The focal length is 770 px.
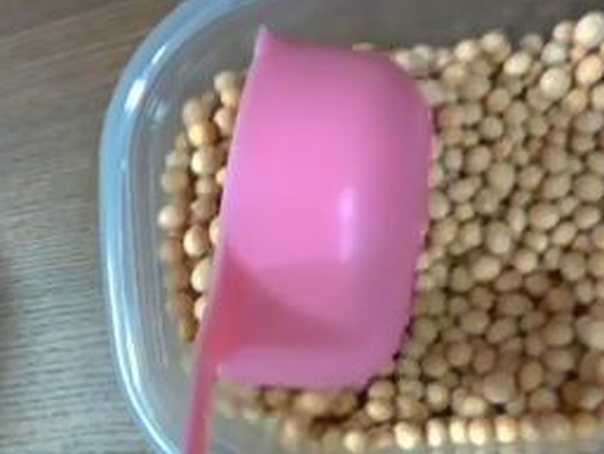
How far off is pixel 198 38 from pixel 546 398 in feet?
0.350

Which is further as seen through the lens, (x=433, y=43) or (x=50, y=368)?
(x=50, y=368)

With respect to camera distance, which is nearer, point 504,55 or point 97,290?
point 504,55

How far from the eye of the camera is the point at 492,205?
0.177 metres

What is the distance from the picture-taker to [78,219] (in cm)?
24.9

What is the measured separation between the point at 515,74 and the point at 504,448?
3.24 inches

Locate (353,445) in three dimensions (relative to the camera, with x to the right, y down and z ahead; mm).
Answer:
(10, 45, 157)

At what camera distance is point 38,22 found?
0.892 feet

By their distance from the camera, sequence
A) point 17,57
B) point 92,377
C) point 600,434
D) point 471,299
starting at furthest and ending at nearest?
point 17,57
point 92,377
point 471,299
point 600,434

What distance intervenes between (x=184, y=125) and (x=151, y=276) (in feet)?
0.117

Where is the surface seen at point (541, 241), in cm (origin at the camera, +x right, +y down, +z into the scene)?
(5.2, 0.3, 17.6)

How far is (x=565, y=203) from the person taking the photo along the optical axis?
177 millimetres

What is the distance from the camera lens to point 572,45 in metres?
0.182

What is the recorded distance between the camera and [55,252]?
249 millimetres

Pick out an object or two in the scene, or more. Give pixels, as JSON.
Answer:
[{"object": "pink scoop", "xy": [318, 243]}]

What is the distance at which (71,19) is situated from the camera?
10.54 inches

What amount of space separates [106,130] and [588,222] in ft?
0.353

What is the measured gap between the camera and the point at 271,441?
0.156m
